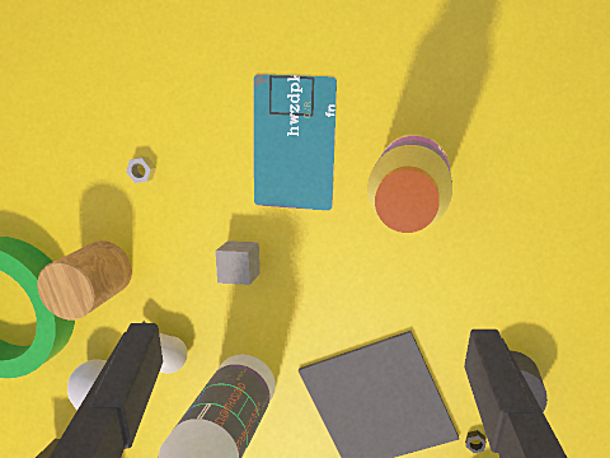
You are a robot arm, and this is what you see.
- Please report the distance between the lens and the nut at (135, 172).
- 39.3 centimetres
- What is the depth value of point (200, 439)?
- 32.3 centimetres
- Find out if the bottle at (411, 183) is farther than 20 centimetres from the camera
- Yes
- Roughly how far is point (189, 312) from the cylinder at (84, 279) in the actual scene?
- 8.0 centimetres
